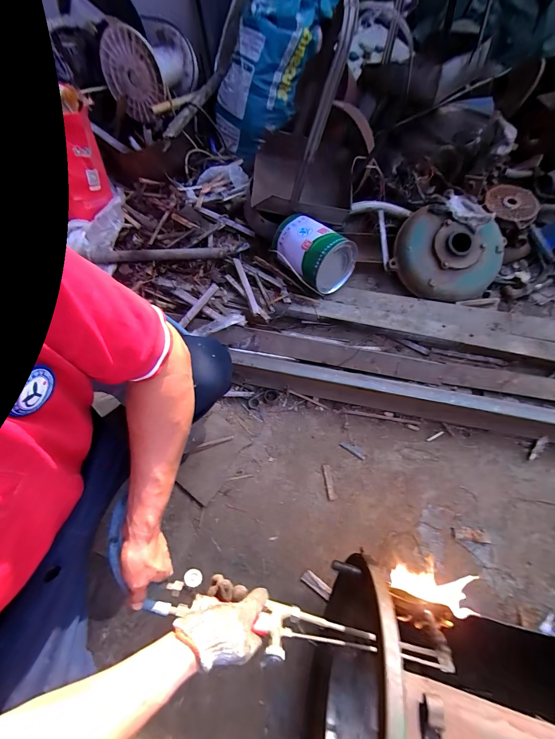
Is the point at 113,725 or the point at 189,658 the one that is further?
the point at 189,658

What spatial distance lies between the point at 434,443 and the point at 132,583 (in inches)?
29.69

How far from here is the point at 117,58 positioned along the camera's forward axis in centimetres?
97.6

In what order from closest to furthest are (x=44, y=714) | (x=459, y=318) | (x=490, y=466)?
(x=44, y=714), (x=490, y=466), (x=459, y=318)

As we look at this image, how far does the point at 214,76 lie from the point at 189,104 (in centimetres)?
18.9

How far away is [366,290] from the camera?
3.285 feet

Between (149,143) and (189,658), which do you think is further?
(149,143)

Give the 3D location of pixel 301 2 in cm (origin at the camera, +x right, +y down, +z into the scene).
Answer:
(8.5, -133.5, 109.6)

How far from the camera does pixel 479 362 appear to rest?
36.69 inches

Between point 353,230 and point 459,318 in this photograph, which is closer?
point 459,318

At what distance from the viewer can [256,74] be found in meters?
1.073

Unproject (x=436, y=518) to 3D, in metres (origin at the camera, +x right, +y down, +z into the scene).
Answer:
(0.386, 0.366, 0.745)

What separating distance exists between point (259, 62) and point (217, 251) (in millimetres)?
680

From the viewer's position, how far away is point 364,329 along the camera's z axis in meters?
0.960

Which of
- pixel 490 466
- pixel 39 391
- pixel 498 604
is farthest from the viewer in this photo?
pixel 490 466

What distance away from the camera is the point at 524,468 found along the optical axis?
0.801 meters

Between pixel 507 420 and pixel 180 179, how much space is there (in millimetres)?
1358

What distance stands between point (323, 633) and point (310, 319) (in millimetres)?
748

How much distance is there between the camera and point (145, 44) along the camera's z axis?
913 mm

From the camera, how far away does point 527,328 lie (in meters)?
0.934

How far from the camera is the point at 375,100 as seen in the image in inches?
44.49

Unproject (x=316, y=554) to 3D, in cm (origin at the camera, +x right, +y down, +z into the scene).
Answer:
(9.1, 44.0, 71.4)

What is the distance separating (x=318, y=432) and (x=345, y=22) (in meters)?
0.979
